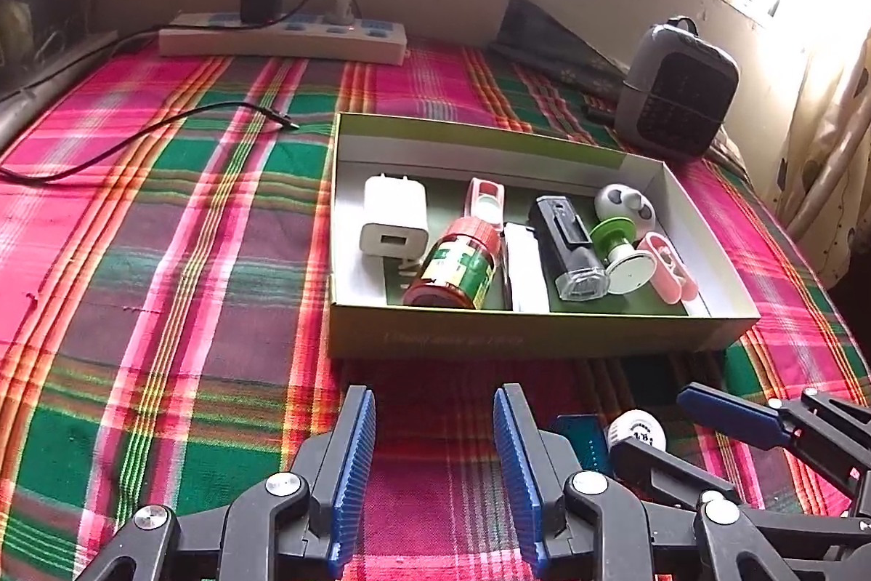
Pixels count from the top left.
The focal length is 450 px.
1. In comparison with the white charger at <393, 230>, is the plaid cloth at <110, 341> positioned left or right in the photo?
left
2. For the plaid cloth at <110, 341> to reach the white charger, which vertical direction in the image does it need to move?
up
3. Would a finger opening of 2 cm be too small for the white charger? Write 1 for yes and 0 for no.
1
